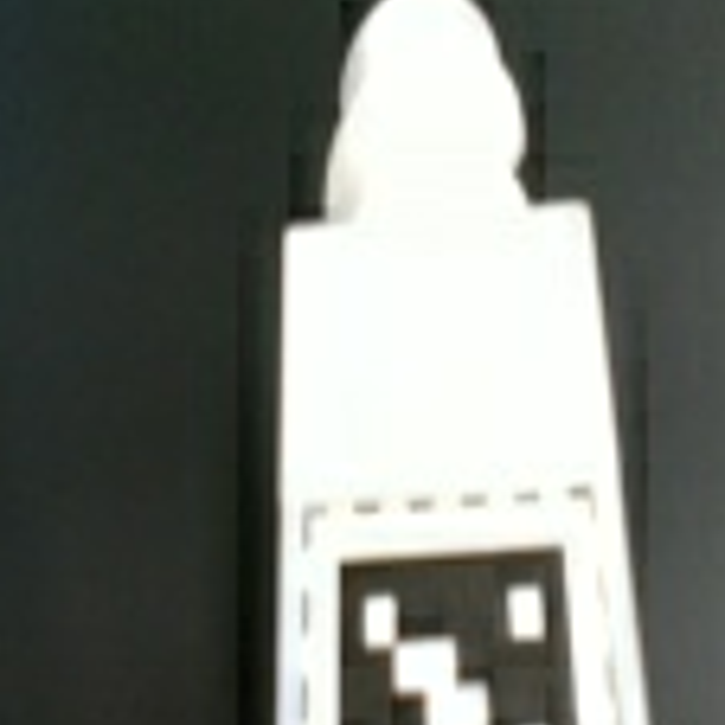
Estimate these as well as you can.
How much further from the lens than the surface at <41, 554> is the surface at <137, 112>? (Unit: m) Digits only.
0.028
Tell me the distance between the camera and the surface at <696, 67>. (Unit: m) Digits only.
0.163
How far is the surface at <689, 465> from me, looking through this camera? (Unit: m) Digits only.
0.137
How far does the surface at <67, 182> lie from the point of view of this shot? (Unit: m) Digits only.
0.167
how far away is the surface at <22, 516> from the camera in this shot
(Unit: m) Digits only.
0.145
What is the depth value of the surface at <208, 651>? (Unit: m) Digits only.
0.136
